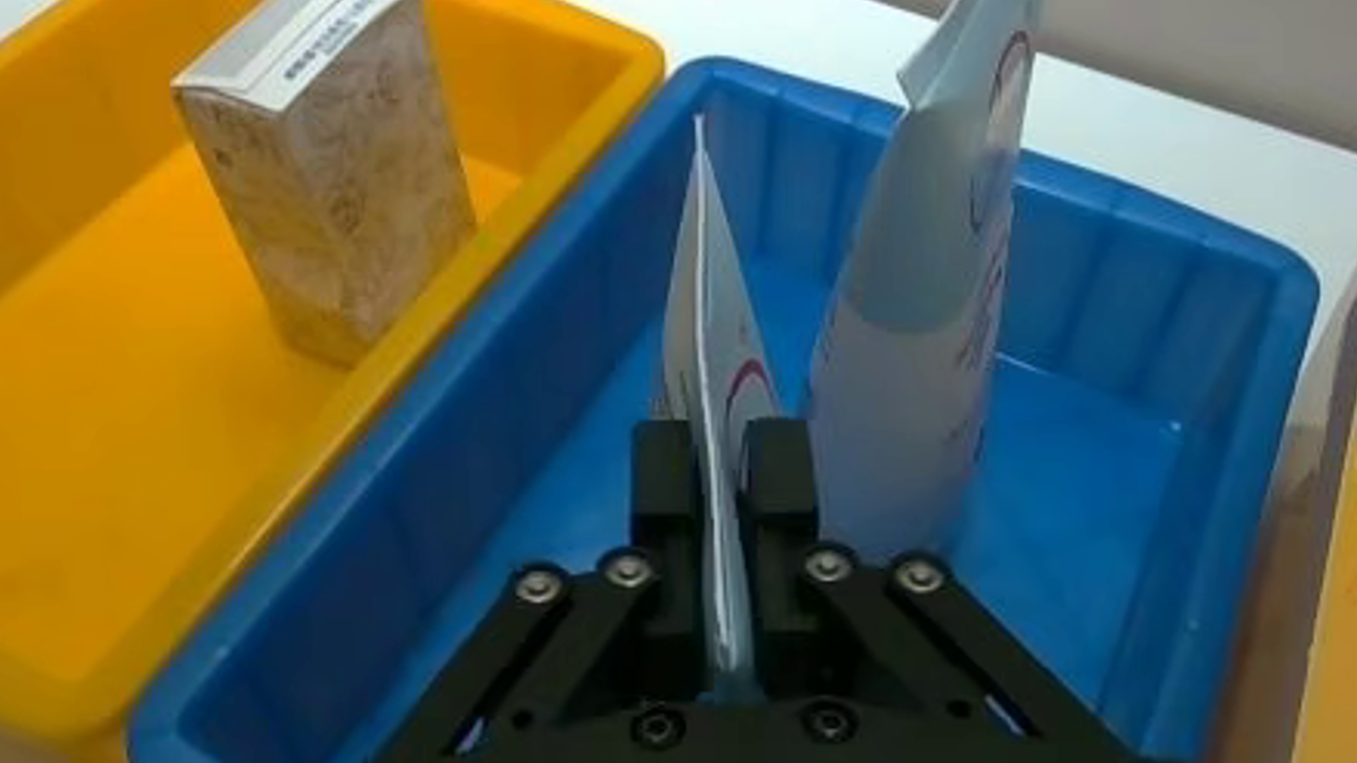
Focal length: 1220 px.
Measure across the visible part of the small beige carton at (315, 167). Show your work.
Actual span: about 6.3 cm
Edge pixels: (227, 208), (443, 108)
Span in the image = sqrt((443 - 227)^2 + (208 - 108)^2) = 238 px
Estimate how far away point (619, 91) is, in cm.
33.0
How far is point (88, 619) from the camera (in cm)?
30.4
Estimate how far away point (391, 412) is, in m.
0.26
